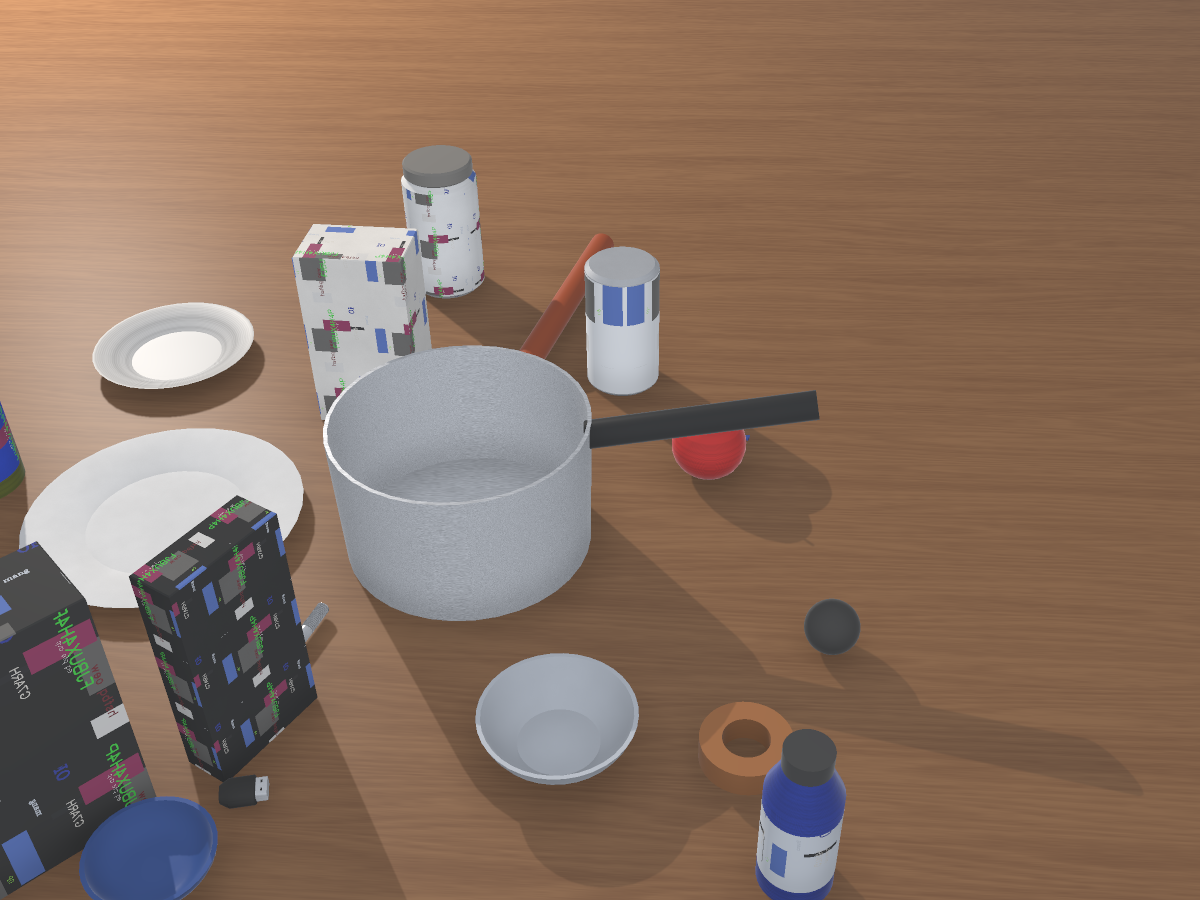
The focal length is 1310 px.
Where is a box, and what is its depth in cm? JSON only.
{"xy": [227, 635], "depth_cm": 80.9}
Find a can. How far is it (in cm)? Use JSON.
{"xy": [622, 320], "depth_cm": 114.1}
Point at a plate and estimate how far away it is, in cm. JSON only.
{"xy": [173, 345], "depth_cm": 126.9}
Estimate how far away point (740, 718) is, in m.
0.869
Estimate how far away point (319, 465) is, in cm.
112.3
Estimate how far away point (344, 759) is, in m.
0.872
